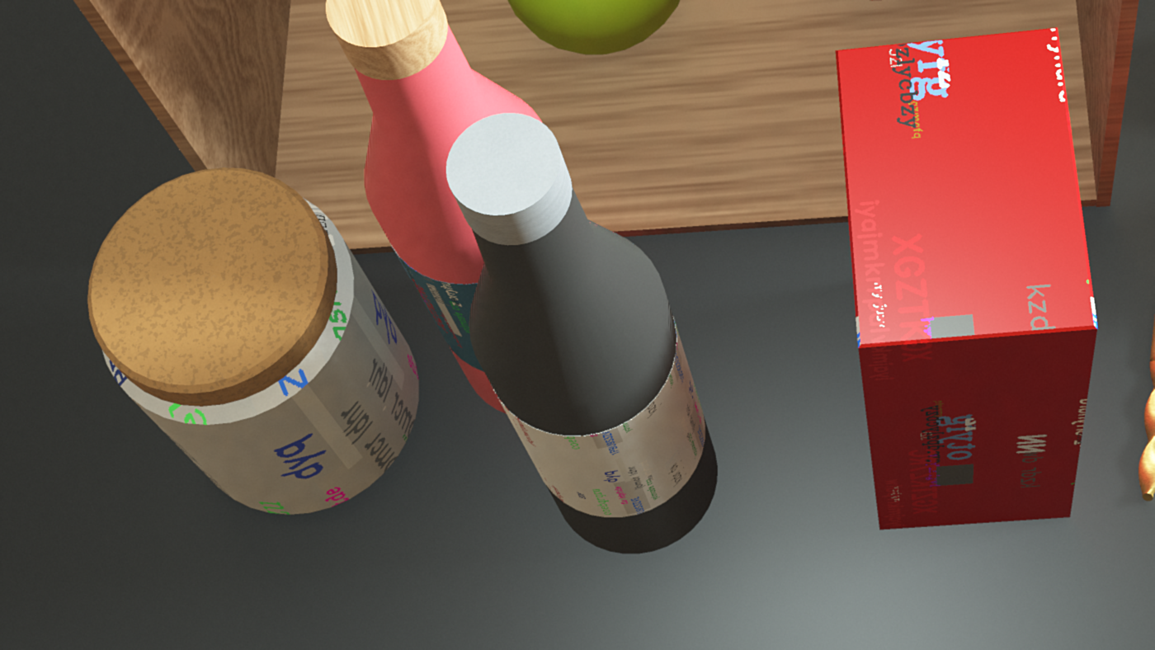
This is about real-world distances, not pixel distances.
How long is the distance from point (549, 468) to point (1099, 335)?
210 mm

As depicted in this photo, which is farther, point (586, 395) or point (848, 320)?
point (848, 320)

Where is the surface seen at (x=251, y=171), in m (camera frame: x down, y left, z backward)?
(-0.051, 0.109, -0.668)

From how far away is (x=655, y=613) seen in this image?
27.53 inches

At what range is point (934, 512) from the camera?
2.234ft

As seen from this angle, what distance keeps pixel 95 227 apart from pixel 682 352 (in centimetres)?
29.2

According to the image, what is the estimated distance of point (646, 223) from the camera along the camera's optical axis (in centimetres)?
75.8

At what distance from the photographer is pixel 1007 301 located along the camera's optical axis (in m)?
0.554

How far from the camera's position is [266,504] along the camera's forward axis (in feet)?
2.379

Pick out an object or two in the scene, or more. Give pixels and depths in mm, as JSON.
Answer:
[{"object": "box", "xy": [968, 276], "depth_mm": 559}]

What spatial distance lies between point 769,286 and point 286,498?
193 millimetres

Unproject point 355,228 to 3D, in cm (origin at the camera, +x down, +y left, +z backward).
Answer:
(-3.7, 8.6, -77.9)

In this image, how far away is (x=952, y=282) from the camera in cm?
55.9

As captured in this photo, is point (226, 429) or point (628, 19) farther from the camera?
point (628, 19)

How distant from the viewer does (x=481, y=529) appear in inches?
28.48

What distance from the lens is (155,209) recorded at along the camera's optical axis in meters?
0.667

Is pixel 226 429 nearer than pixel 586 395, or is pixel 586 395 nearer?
pixel 586 395

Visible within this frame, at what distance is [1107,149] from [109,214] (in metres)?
0.389
